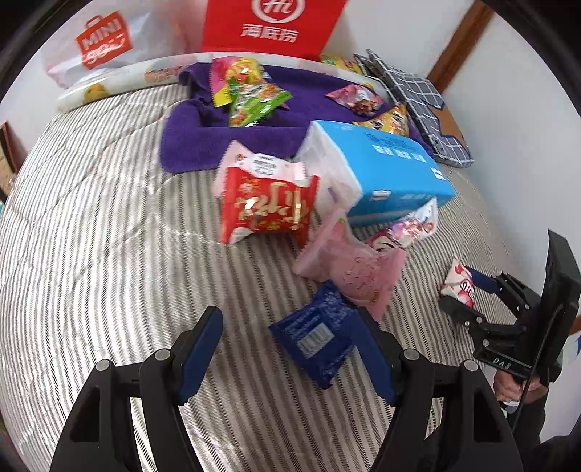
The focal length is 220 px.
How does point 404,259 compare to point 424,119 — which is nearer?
point 404,259

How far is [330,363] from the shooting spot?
0.12m

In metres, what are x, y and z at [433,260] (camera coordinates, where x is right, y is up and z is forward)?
(0.161, -0.010, 0.207)

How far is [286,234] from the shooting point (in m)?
0.17

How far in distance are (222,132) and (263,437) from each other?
222 millimetres

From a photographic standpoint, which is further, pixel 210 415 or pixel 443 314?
pixel 443 314

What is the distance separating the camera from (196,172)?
0.18 metres

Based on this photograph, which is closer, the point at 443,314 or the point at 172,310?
the point at 172,310

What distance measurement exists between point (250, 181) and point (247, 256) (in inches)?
2.06

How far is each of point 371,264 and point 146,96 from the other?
1.182 ft

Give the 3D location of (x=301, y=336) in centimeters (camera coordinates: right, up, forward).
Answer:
(0.9, -5.0, 12.5)

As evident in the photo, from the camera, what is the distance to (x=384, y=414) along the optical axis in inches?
4.95

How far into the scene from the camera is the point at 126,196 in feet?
0.49

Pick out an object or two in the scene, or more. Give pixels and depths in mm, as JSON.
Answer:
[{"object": "blue wrapper", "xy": [316, 333], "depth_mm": 127}]

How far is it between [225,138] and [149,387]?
0.17 meters

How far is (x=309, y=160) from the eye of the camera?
186 millimetres

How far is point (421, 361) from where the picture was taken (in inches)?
2.52

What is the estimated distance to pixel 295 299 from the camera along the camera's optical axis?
148 millimetres
